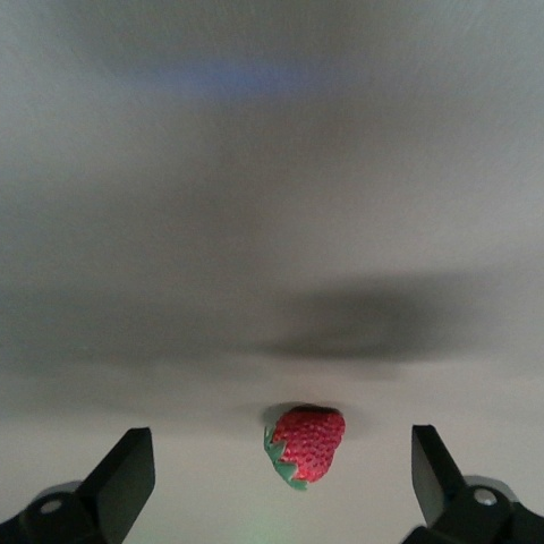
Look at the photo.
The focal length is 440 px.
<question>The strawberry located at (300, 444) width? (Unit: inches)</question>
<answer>1.5 inches</answer>
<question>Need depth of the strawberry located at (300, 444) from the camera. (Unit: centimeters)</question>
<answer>19.5 centimeters</answer>
